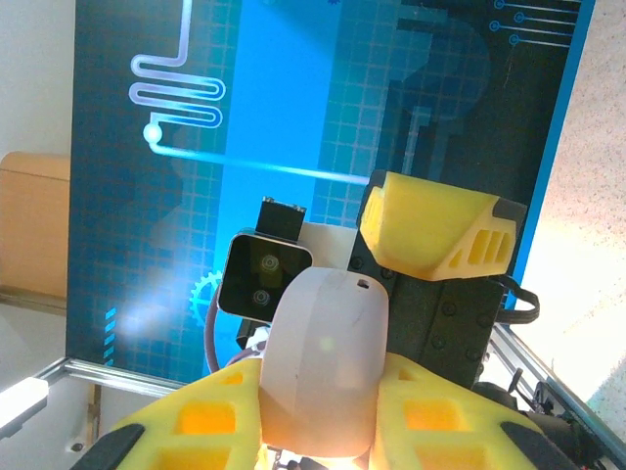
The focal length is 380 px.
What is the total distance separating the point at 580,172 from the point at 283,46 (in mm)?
555

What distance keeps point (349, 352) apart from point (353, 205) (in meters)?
0.695

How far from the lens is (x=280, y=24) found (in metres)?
0.727

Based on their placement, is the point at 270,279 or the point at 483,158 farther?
the point at 483,158

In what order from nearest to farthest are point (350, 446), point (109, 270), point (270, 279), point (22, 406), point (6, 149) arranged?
point (350, 446) → point (270, 279) → point (22, 406) → point (109, 270) → point (6, 149)

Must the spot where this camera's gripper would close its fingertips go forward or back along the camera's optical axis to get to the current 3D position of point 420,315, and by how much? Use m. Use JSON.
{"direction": "forward", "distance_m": 0.077}

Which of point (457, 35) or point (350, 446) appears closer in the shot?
point (350, 446)

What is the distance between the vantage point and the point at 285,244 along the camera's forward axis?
18.7 centimetres

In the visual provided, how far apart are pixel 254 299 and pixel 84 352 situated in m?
0.916

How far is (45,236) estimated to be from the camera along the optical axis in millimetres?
1724

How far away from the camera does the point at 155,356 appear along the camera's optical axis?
88.2cm

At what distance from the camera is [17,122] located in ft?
5.023

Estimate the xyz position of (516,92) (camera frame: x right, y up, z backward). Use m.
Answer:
(0.372, 0.269, -0.697)

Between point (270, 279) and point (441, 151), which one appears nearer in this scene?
point (270, 279)

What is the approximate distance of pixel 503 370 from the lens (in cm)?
69.4

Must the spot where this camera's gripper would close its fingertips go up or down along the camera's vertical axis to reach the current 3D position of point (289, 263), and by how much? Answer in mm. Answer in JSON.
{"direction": "up", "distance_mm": 22}

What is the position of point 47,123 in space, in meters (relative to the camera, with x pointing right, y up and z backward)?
(-1.097, 0.472, -1.556)

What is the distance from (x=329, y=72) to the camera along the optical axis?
729 millimetres

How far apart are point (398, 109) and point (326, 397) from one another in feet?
2.373

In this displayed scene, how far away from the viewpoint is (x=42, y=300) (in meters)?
1.784

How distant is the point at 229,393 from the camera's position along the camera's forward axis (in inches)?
2.89

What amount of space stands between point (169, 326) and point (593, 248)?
0.806 m

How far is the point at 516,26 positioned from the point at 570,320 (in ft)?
1.698

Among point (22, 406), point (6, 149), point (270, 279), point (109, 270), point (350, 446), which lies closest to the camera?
point (350, 446)

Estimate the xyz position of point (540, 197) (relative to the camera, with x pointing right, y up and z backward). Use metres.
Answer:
(0.409, 0.075, -0.688)

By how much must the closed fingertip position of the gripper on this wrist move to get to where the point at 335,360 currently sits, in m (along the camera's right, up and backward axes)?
(0.003, 0.010, 0.016)

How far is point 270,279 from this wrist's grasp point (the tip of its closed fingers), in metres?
0.099
